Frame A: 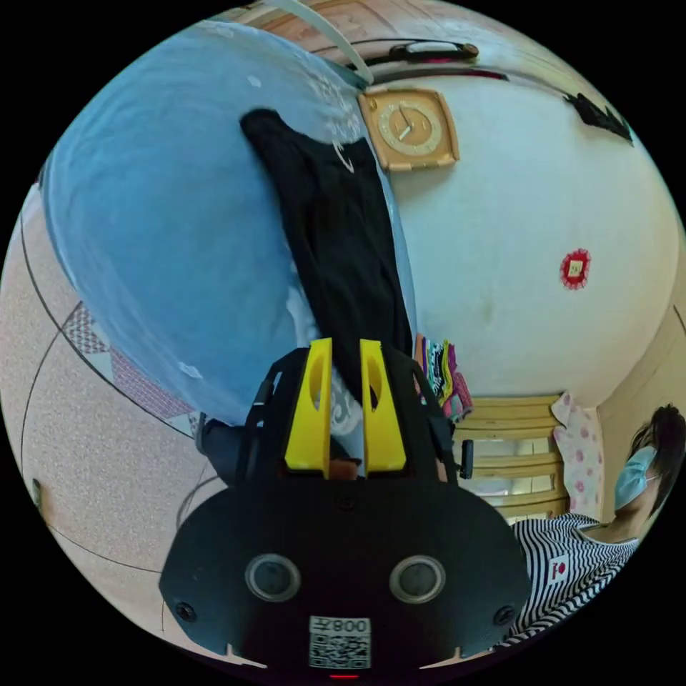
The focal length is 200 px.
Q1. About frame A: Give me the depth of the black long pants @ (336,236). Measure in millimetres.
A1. 260 millimetres.

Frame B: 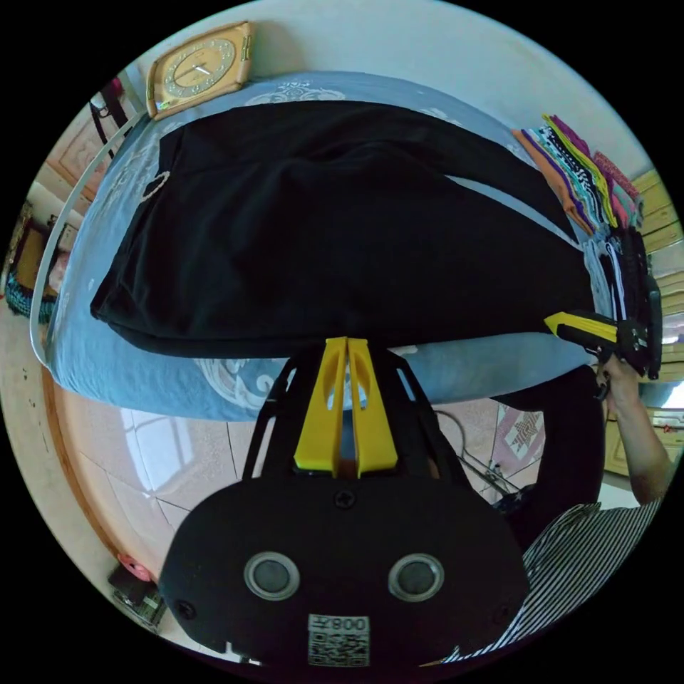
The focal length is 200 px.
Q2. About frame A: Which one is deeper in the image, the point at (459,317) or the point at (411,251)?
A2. The point at (459,317).

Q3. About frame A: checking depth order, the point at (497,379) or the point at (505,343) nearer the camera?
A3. The point at (505,343).

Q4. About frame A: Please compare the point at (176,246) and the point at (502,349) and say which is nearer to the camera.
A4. The point at (176,246).

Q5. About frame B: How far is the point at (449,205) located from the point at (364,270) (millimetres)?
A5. 187 millimetres.

